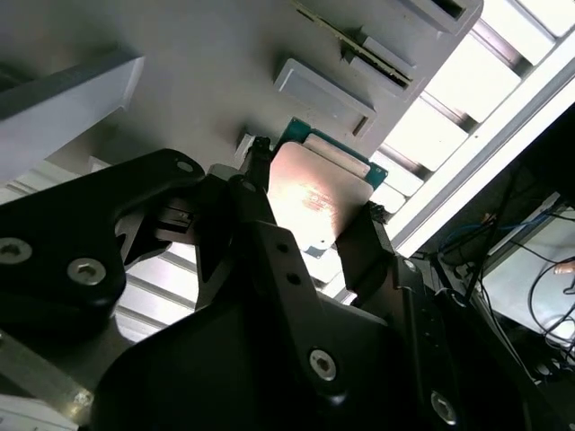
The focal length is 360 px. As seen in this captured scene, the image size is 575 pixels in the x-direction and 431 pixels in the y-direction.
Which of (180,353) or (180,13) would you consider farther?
(180,13)

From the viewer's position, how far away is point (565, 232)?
1.11m

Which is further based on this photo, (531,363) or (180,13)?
(531,363)

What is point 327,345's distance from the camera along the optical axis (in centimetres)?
6.6

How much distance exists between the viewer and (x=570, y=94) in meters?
0.21

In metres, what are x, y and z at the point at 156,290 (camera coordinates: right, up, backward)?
(-0.109, -0.065, -0.300)

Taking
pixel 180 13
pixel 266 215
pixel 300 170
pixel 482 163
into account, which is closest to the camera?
pixel 266 215

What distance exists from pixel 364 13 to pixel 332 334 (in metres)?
0.17

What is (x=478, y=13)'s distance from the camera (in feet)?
0.58

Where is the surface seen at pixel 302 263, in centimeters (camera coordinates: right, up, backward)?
(0.4, -1.2, -8.5)

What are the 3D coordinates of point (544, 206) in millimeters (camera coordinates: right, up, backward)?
(692, 19, -946)

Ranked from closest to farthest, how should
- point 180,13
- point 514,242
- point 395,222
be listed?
point 180,13 < point 395,222 < point 514,242

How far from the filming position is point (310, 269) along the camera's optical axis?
0.929ft

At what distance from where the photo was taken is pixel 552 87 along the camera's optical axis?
0.671ft

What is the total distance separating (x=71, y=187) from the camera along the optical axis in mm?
79

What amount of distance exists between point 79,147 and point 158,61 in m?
0.08

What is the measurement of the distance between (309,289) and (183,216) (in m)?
0.04

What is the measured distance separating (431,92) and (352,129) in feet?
0.17

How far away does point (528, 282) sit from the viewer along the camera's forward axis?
1.24m

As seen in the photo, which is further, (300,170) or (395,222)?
(395,222)

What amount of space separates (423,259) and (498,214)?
0.892ft

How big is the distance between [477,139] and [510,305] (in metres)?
1.35

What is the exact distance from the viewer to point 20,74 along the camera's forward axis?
0.653 feet
